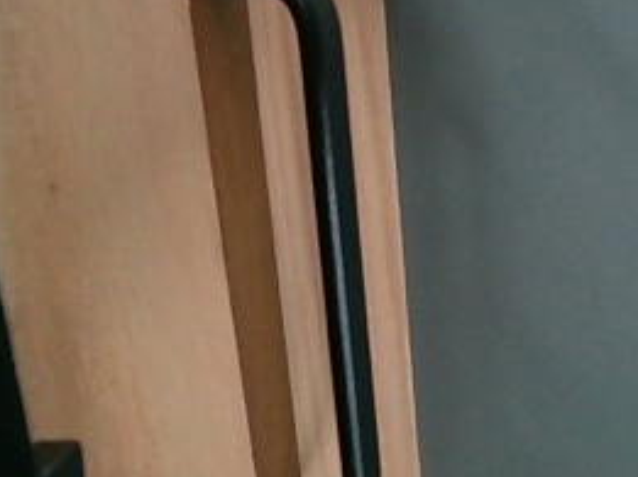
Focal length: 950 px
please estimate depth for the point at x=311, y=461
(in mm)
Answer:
Looking through the camera, the point at x=311, y=461 is about 306 millimetres away.
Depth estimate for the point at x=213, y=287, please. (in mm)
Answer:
In this image, the depth of the point at x=213, y=287 is roughly 226 millimetres.
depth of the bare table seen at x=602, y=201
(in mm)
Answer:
The range from the camera to the bare table seen at x=602, y=201 is 352 millimetres.
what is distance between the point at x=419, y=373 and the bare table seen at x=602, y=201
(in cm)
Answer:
The 3D distance between the point at x=419, y=373 and the bare table seen at x=602, y=201 comes to 11.5 centimetres.
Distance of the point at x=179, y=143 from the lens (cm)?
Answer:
The z-distance from the camera to the point at x=179, y=143 is 21.1 centimetres.
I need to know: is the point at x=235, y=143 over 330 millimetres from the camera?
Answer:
nope
